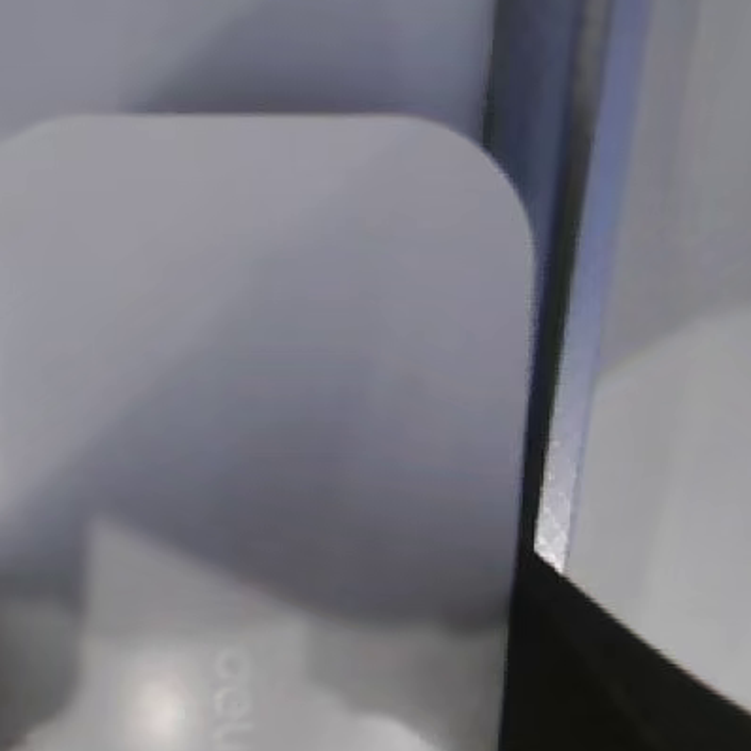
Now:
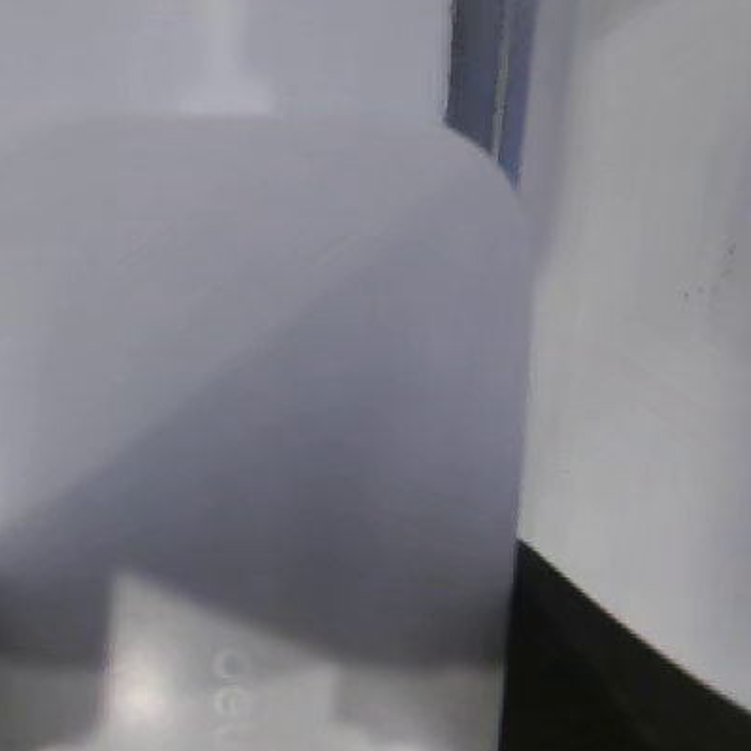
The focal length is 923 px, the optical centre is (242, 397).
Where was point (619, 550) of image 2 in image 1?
out of view
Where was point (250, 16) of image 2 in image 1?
out of view
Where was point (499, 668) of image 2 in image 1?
on the gripper
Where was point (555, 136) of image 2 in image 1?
[665, 120]
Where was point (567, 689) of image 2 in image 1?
on the gripper
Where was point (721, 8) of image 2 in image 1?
out of view
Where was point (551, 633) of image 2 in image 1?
on the gripper
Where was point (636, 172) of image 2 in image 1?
out of view
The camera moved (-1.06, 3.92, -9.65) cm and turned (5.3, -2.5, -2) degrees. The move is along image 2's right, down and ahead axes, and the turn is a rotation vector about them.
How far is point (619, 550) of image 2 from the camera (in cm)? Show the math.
Match in image 1: out of view, so can't triangulate
Estimated depth ≈ 24.7 cm
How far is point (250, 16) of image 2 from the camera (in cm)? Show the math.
Match in image 1: out of view, so can't triangulate
Estimated depth ≈ 22.1 cm
